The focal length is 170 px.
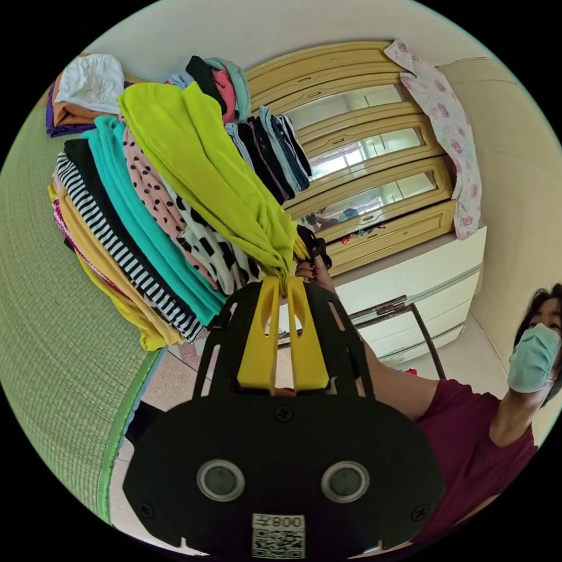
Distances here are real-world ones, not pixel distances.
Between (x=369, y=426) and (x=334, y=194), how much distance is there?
1.838 m

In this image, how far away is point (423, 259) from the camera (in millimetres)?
1664

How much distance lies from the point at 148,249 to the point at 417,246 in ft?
7.998

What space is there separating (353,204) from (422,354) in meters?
3.432

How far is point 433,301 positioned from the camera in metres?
1.964

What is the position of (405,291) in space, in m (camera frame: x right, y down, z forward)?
(1.669, 0.137, 1.956)

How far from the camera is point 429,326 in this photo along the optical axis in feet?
7.387

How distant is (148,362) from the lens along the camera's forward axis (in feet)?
1.110

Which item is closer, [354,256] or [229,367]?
[229,367]

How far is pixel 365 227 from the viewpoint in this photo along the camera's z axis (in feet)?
5.456

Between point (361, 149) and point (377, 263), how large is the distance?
1295 millimetres

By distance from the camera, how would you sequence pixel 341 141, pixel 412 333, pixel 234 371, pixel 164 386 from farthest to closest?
pixel 412 333, pixel 341 141, pixel 164 386, pixel 234 371

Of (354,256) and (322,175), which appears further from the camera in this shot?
(354,256)

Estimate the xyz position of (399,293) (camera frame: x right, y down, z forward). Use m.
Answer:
(1.574, 0.161, 1.976)

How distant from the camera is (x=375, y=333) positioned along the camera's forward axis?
249.9cm

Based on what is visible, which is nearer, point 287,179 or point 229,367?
point 229,367

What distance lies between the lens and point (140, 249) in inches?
7.69

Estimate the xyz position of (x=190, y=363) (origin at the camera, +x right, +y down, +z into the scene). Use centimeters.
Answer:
(-73.7, 66.5, 119.5)

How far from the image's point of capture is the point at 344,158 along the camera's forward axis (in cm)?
135.3

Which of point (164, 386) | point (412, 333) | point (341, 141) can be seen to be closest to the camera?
point (164, 386)

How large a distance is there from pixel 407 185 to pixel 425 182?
248 mm

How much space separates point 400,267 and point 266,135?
76.11 inches

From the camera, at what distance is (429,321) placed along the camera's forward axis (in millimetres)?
2195
